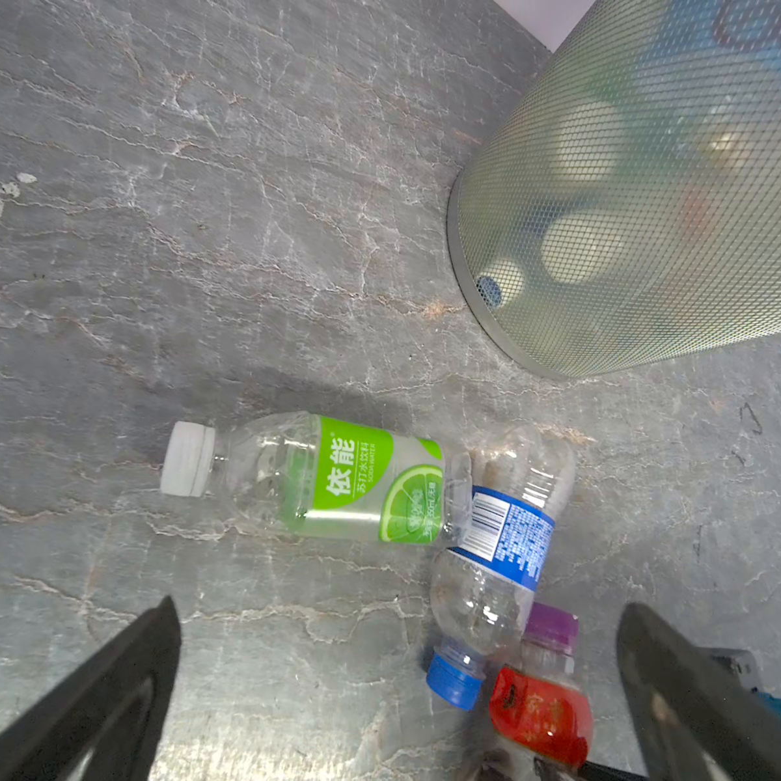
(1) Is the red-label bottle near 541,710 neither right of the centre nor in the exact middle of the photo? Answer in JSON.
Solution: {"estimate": "no"}
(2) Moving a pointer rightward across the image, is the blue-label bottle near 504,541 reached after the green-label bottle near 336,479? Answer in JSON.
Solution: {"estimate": "yes"}
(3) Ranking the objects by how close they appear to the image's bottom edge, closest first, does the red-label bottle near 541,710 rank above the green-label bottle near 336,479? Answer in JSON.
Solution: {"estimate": "yes"}
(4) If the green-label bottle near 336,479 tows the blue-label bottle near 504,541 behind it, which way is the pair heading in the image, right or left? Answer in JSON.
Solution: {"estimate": "left"}
